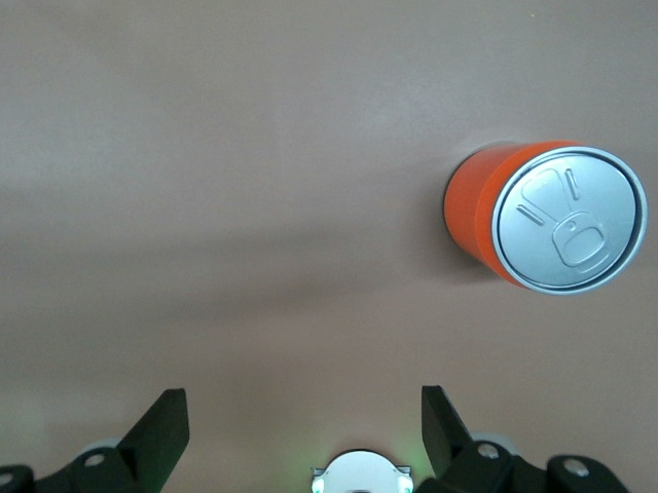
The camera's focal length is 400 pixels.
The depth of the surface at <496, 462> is 10 centimeters.
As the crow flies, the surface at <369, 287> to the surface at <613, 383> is 45 centimeters.
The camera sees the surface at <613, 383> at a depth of 68 centimeters.
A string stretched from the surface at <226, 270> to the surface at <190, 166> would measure 18 centimeters.
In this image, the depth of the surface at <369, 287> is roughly 67 centimeters.
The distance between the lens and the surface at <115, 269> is 69 centimeters.
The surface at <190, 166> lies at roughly 64 centimeters from the camera.
